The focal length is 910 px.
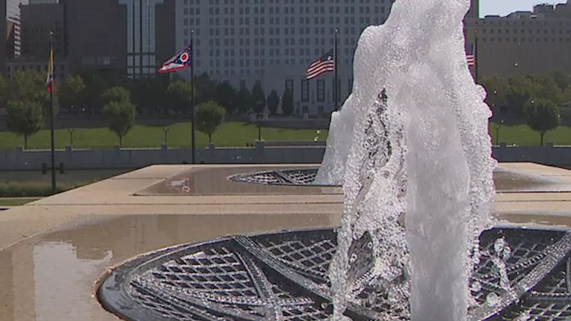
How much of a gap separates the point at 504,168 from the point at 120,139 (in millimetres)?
41927

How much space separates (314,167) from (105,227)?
13915 mm

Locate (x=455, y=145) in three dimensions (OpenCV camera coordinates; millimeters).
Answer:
(1467, -126, 7840)

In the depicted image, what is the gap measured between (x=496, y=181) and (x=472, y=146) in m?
12.3

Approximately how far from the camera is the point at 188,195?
17.5 m

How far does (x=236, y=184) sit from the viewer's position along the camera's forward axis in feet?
66.7

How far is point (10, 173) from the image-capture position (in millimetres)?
53439

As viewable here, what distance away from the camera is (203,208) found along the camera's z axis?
15257mm

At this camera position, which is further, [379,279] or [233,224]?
[233,224]

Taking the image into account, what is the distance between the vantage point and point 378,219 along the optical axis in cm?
1034

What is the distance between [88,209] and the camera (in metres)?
15.1

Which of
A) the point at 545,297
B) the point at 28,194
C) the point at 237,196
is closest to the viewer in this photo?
the point at 545,297

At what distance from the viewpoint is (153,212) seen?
14.7 metres

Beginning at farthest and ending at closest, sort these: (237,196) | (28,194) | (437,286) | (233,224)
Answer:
1. (28,194)
2. (237,196)
3. (233,224)
4. (437,286)

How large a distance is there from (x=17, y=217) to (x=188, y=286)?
5585 mm

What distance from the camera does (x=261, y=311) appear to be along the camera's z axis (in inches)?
334

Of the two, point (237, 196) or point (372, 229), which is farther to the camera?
point (237, 196)

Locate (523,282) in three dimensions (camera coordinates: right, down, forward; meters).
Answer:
(2.52, 1.30, 9.65)

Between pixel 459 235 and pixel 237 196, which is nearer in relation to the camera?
pixel 459 235

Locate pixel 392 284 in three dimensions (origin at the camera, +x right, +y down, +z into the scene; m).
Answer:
(1.15, 1.33, 9.75)

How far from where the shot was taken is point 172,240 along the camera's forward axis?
11265 millimetres

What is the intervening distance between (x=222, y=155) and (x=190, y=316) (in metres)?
46.8

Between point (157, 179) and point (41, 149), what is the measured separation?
40.3 m
